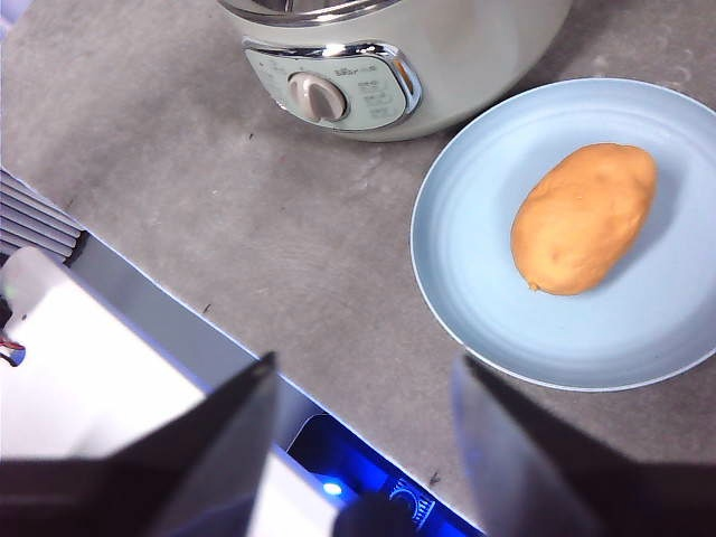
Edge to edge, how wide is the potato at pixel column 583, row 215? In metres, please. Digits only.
0.059
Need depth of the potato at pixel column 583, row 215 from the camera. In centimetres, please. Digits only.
26.6
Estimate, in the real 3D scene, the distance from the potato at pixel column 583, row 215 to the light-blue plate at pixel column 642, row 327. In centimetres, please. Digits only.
7.7
